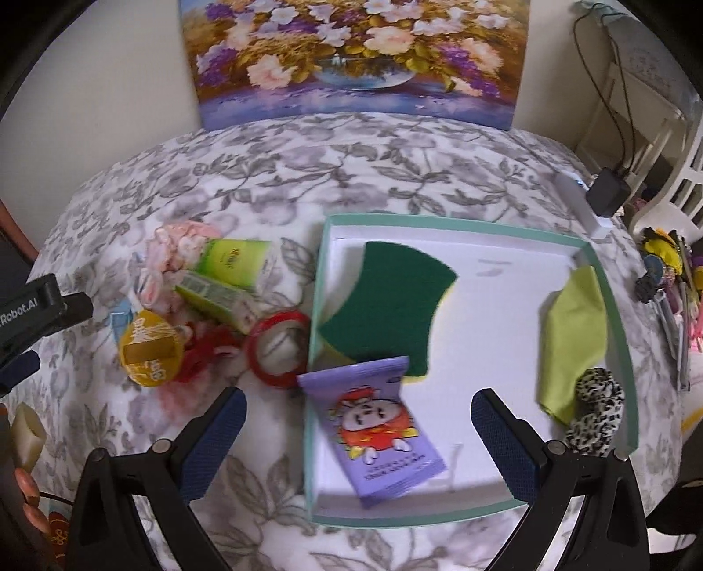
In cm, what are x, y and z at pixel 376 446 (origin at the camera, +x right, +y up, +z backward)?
(1.2, -8.0, -14.4)

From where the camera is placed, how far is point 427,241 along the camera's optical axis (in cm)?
24.0

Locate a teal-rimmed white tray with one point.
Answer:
(615,303)

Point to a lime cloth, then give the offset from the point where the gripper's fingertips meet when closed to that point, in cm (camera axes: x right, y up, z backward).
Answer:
[571,330], offset (18.8, 1.9, -5.2)

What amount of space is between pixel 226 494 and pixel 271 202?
0.932 feet

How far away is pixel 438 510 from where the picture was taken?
144 mm

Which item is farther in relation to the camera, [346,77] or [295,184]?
[346,77]

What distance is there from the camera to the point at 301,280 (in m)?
0.228

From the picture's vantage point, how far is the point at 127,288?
230 mm

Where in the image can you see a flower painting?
(352, 57)

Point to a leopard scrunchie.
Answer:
(596,413)

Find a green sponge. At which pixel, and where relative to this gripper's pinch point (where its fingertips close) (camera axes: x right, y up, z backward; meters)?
(391, 308), offset (0.023, 0.037, -0.051)

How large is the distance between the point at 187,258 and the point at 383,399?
0.644 feet

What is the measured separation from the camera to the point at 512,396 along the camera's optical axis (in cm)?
17.7

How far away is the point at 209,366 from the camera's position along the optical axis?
0.184 m

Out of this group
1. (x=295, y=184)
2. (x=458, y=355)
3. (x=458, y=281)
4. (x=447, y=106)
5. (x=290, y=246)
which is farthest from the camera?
(x=447, y=106)

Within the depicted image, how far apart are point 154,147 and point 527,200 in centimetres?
71.3

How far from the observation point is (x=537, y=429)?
0.536ft

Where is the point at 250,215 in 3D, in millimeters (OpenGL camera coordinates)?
(-114, 102, -265)

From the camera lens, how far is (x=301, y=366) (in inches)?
7.11

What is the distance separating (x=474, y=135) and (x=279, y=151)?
0.312 meters

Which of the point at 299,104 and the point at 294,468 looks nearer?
the point at 294,468

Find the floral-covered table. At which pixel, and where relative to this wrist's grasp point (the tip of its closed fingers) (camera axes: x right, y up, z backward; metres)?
[308,176], offset (-0.058, 0.196, -0.162)
